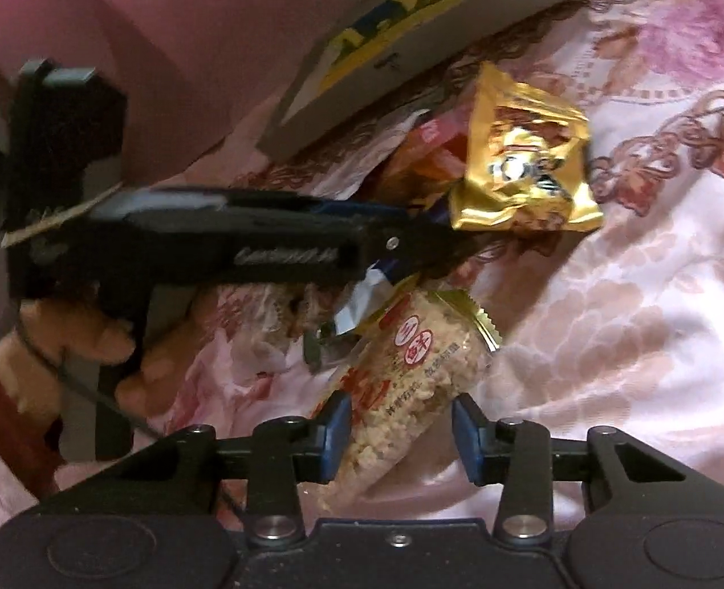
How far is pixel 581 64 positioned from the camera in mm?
207

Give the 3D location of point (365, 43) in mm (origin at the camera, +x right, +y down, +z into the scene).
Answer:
(-1, -321, 479)

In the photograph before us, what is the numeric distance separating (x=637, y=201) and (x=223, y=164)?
61.4 centimetres

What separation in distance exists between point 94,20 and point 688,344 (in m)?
1.043

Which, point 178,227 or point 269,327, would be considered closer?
point 178,227

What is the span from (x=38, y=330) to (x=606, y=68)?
31.5cm

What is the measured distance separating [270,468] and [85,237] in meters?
0.106

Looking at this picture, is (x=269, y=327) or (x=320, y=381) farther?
(x=269, y=327)

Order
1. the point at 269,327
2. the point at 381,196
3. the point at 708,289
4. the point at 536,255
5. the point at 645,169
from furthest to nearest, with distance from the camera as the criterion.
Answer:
the point at 269,327 > the point at 381,196 > the point at 536,255 > the point at 645,169 > the point at 708,289

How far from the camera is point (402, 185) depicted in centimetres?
25.3

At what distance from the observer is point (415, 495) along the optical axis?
0.553 feet

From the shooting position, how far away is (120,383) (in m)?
0.166

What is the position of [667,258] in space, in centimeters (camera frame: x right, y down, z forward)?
(11.9, -1.5, 13.5)

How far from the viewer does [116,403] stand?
16.6 cm

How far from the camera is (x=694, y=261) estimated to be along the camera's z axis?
0.127 meters

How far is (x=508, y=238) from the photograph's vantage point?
0.666 ft

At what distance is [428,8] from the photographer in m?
0.401

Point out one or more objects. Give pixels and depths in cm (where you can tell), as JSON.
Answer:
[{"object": "gold packet", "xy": [526, 165], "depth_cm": 16.4}, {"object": "puffed-rice cake packet", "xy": [412, 382]}]
